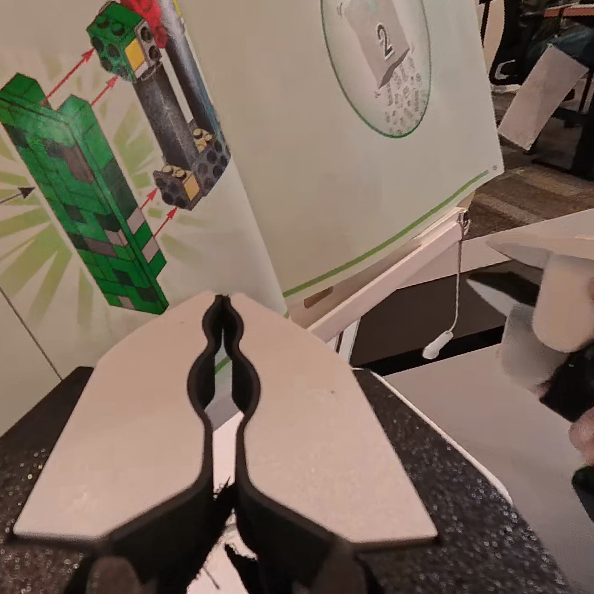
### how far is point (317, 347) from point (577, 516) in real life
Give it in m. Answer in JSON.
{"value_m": 0.272}

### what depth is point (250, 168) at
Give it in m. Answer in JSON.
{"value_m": 0.165}

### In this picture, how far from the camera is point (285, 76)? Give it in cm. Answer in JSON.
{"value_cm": 17.3}

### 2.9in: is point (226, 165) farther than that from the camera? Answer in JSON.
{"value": true}

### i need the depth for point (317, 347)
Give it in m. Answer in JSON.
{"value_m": 0.105}

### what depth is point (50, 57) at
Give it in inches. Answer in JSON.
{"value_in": 3.9}

